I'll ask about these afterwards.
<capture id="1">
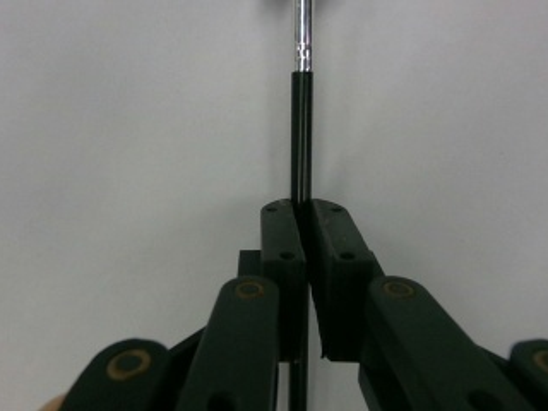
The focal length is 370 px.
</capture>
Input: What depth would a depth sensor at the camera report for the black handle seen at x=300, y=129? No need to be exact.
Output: about 11 centimetres
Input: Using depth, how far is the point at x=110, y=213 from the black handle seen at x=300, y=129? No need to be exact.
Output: about 6 centimetres
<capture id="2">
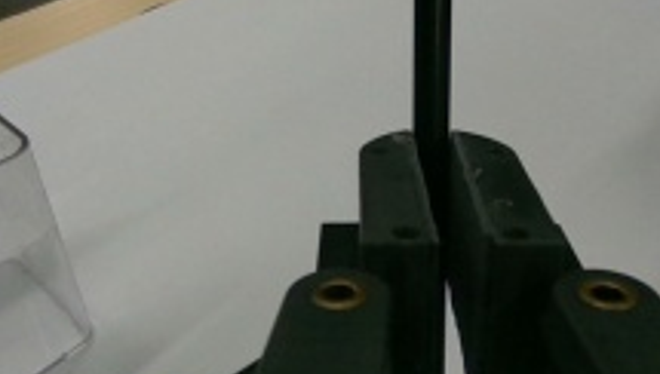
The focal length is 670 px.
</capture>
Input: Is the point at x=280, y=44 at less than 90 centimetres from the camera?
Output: yes
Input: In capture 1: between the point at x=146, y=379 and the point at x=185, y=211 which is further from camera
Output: the point at x=185, y=211
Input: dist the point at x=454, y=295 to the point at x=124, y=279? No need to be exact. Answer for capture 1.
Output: about 10 centimetres
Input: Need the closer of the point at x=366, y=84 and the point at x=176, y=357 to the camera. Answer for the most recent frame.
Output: the point at x=176, y=357
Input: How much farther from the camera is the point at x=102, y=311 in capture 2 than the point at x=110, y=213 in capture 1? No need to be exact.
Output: 14 centimetres
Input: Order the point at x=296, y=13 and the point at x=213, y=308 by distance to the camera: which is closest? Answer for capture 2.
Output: the point at x=213, y=308
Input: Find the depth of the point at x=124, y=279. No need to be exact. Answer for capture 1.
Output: about 11 centimetres
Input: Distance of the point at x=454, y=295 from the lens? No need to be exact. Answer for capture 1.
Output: about 12 centimetres
